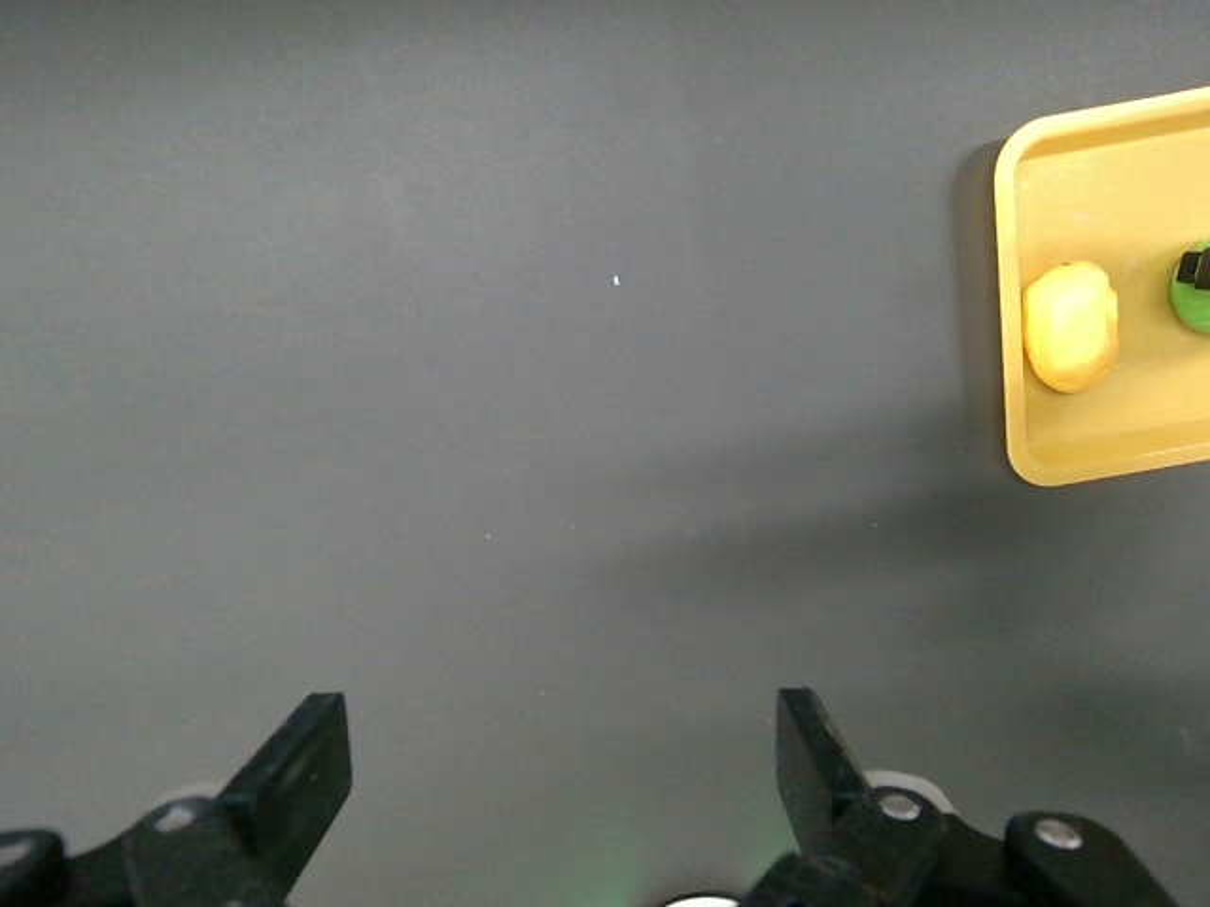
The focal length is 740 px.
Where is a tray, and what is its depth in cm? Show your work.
Position in the image: (1103, 184)
Edge pixels: (1102, 108), (1102, 477)
Apparent span = 477 − 108 = 369 px
Actual span ≈ 26.1 cm
Depth = focal length × actual span / apparent span = 740 × 26.1 / 369 = 52.3 cm
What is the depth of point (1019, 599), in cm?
60.0
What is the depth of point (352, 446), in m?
0.562
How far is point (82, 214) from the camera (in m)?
0.521
